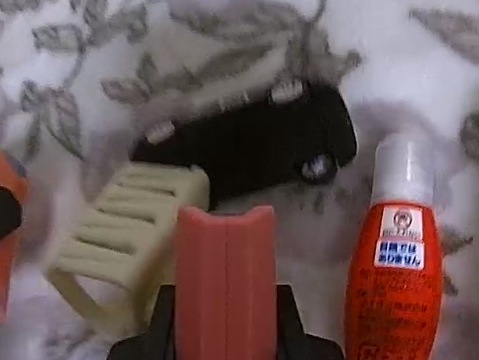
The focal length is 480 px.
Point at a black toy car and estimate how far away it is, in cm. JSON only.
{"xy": [257, 140], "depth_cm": 14.7}
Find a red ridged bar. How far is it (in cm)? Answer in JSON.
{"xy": [226, 343], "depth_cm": 9.2}
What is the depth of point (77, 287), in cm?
12.9
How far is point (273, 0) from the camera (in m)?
0.20
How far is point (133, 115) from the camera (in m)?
0.20
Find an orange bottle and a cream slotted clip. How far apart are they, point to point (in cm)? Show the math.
Orange bottle: pixel (398, 288), depth ≈ 12.1 cm
Cream slotted clip: pixel (125, 241), depth ≈ 12.6 cm
Offset across the image ≈ 7.5 cm
Depth offset = 12.6 - 12.1 = 0.5 cm
Distance = sqrt(offset across the image^2 + depth offset^2) = sqrt(7.5^2 + 0.5^2) = 7.5 cm
